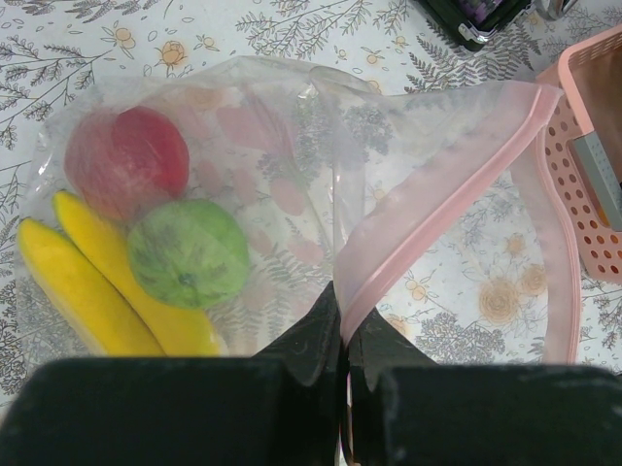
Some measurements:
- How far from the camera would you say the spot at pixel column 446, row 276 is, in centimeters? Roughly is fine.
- 36 centimeters
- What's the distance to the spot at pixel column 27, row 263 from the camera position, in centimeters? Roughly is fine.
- 28 centimeters
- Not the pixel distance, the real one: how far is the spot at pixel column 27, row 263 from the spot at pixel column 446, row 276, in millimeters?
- 310 millimeters
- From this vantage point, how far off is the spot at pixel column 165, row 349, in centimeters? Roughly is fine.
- 29 centimeters
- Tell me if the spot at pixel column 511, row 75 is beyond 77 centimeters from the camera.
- No
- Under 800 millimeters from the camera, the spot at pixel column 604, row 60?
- Yes
